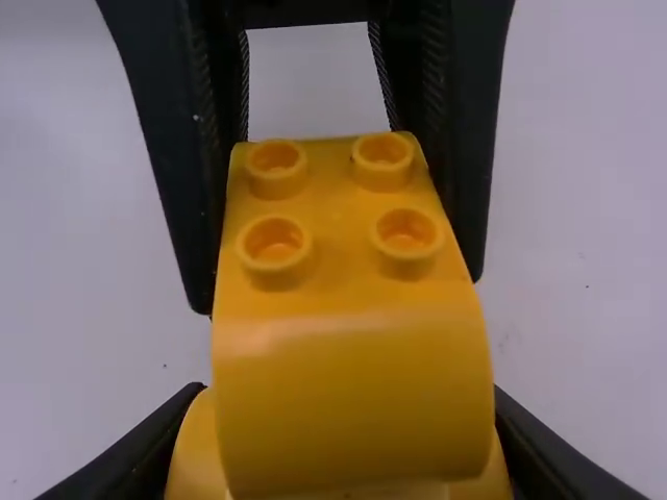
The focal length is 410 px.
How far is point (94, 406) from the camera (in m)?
0.103
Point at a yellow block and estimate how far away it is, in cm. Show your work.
Location: (352, 382)
Edges: (213, 324), (477, 300)
Size in pixels = √((477 - 213)² + (324 - 300)²) = 265 px
Actual size ≈ 3.1 cm
Distance = focal length · actual size / size in pixels = 410 · 3.1 / 265 = 4.8 cm
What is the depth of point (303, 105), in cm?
18.0
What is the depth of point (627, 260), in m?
0.127
